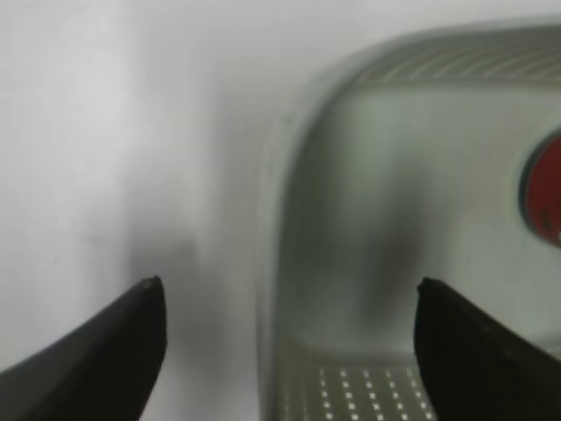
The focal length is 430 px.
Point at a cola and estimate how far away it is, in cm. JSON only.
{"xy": [548, 188], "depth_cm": 17.6}
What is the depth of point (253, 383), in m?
0.190
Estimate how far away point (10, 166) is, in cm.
15.0
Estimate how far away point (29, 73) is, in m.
0.144
